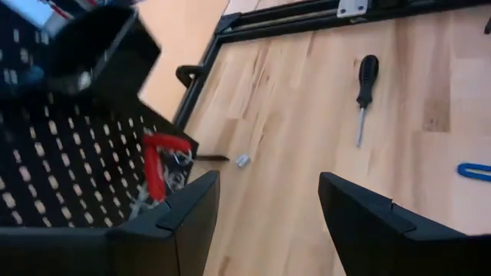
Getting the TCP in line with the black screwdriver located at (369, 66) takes 17.4 cm right and 3.3 cm up.
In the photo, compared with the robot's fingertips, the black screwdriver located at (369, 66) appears higher.
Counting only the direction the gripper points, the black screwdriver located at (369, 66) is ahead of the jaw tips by 29.8 cm.
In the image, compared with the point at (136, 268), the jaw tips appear higher.
